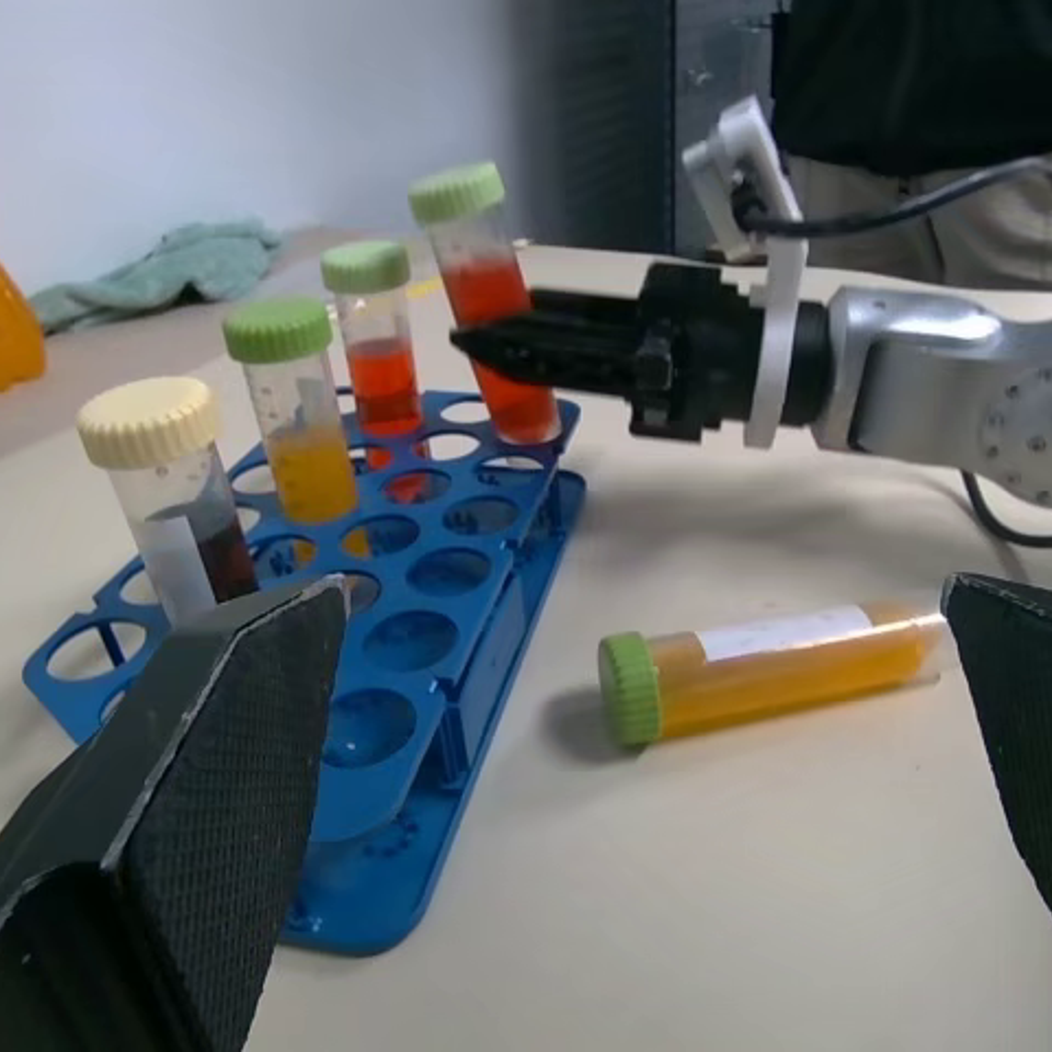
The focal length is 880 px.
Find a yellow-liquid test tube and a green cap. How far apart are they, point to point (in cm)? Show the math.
Yellow-liquid test tube: pixel (676, 684), depth ≈ 25.6 cm
Green cap: pixel (465, 191), depth ≈ 28.9 cm
Difference in the image plane ≈ 17.1 cm
Depth difference = 28.9 − 25.6 = 3.3 cm
Total distance = √(difference in the image plane² + depth difference²) = √(17.1² + 3.3²) = 17.4 cm
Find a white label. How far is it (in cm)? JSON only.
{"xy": [840, 623], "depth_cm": 27.0}
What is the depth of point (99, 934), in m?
0.057
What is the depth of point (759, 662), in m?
0.261
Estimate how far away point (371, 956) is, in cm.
21.4
